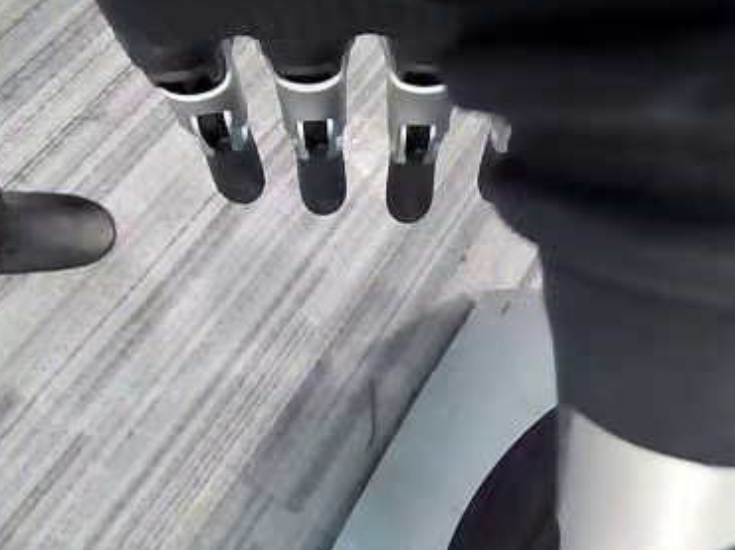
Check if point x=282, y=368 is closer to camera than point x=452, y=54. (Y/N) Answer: N
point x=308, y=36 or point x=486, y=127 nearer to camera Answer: point x=308, y=36
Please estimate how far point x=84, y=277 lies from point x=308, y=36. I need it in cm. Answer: 53.4
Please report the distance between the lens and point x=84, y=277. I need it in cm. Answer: 54.7
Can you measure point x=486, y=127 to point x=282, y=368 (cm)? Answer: 43.8
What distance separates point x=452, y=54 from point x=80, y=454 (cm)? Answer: 57.5
